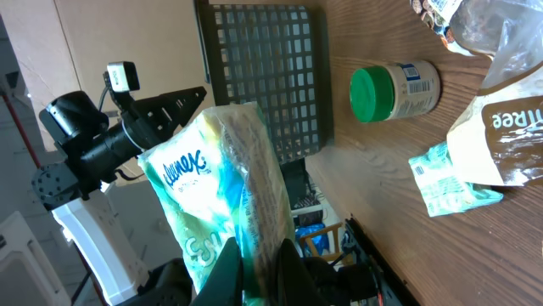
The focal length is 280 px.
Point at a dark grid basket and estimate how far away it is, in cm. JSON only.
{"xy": [265, 47], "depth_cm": 57.6}
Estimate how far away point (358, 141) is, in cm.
55.6
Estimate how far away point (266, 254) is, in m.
0.078
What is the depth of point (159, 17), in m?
1.028
